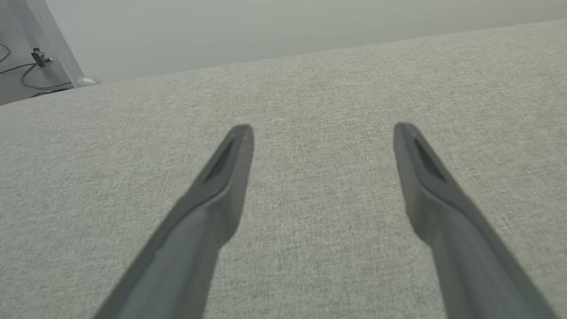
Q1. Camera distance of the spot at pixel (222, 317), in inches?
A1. about 6.2 inches

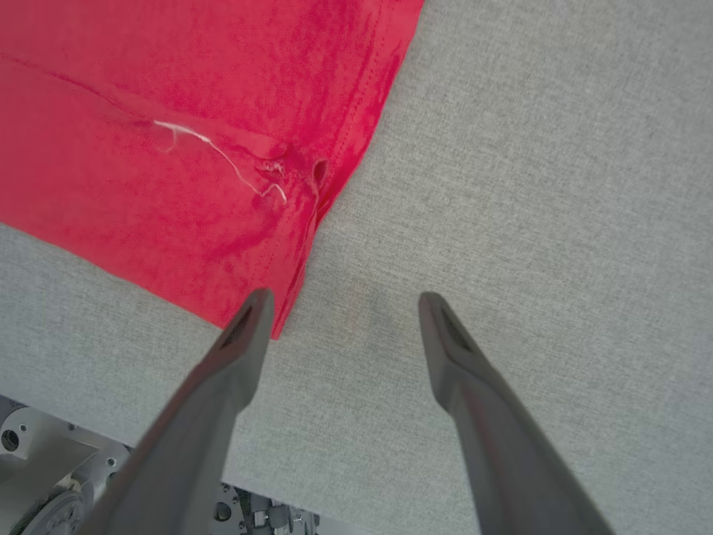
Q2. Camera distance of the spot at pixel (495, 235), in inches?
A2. about 7.1 inches

